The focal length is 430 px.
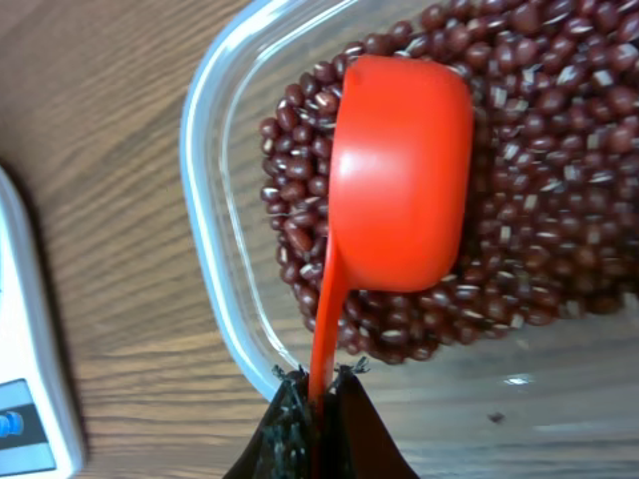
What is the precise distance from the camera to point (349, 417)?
71mm

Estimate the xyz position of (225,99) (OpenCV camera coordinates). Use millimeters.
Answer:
(-26, -39, 121)

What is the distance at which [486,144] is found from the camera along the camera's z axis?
0.117 metres

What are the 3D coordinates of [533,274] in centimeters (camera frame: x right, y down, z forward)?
(5.8, 1.0, 11.5)

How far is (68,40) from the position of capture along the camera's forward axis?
25.4 centimetres

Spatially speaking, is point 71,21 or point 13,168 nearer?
point 71,21

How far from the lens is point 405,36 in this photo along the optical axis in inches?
4.85

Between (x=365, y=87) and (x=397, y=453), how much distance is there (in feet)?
0.257

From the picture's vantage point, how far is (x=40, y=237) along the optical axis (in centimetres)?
26.9

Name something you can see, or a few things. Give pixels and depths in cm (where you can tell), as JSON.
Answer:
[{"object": "red scoop", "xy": [404, 173], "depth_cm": 9.6}, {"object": "clear tub", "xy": [211, 266]}, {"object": "beans", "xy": [577, 159], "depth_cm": 10.9}]

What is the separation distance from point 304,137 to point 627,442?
146 mm

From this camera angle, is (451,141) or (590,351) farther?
(590,351)

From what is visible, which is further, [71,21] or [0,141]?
[0,141]

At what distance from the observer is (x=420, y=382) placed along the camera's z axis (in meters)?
0.169

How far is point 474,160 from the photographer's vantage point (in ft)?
0.385

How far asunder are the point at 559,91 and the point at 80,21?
0.258m

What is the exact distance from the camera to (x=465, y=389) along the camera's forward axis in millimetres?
161

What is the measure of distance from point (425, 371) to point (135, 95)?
7.89 inches
